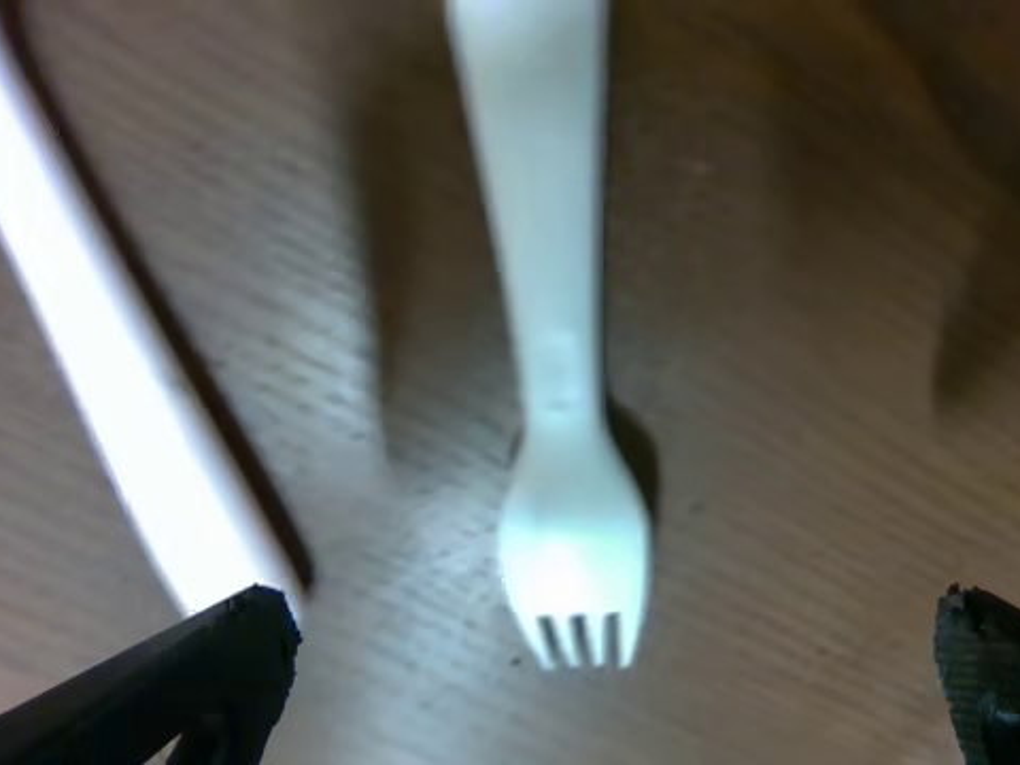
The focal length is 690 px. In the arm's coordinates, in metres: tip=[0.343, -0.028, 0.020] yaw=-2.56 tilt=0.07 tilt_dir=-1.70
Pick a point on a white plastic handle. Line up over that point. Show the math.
White plastic handle: at (75, 319)
Spot straight below the gripper: (598, 526)
Gap right in the image ≈ -0.082 m
Gap up in the image ≈ 0.036 m
Image right, in the arm's axes = (cos(yaw), sin(yaw)) = (cos(-2.56), sin(-2.56)) = (-0.836, -0.549)
Image up, in the arm's axes = (-sin(yaw), cos(yaw)) = (0.549, -0.836)
Move = gap right · image right + gap up · image up = -0.082 · (-0.836, -0.549) + 0.036 · (0.549, -0.836) = (0.088, 0.015) m
New position = tip + move = (0.343, -0.028) + (0.088, 0.015) = (0.431, -0.013) m
Distance to move = √(0.088² + 0.015²) = 0.089 m
Lined up to begin with (within 0.02 m)? 0.089 ≥ 0.02, so no
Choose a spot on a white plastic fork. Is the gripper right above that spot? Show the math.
White plastic fork: at (562, 426)
Spot straight below the gripper: (598, 526)
Gap right in the image ≈ -0.006 m
Gap up in the image ≈ 0.017 m
Image right, in the arm's axes = (cos(yaw), sin(yaw)) = (cos(-2.56), sin(-2.56)) = (-0.836, -0.549)
Image up, in the arm's axes = (-sin(yaw), cos(yaw)) = (0.549, -0.836)
Move = gap right · image right + gap up · image up = -0.006 · (-0.836, -0.549) + 0.017 · (0.549, -0.836) = (0.014, -0.011) m
New position = tip + move = (0.343, -0.028) + (0.014, -0.011) = (0.357, -0.039) m
Distance to move = √(0.014² + (-0.011)²) = 0.018 m
Lined up (within 0.02 m)? 0.018 < 0.02, so yes
